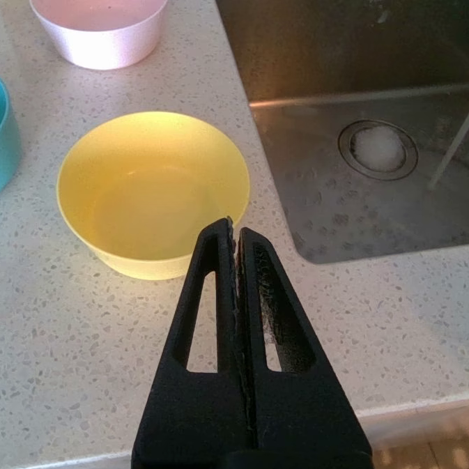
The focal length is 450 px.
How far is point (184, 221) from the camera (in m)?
0.316
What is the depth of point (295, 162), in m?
0.614
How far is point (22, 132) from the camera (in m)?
0.366
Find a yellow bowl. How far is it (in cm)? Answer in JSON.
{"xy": [152, 176], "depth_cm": 33.8}
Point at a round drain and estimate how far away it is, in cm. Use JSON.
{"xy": [378, 148], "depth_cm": 62.7}
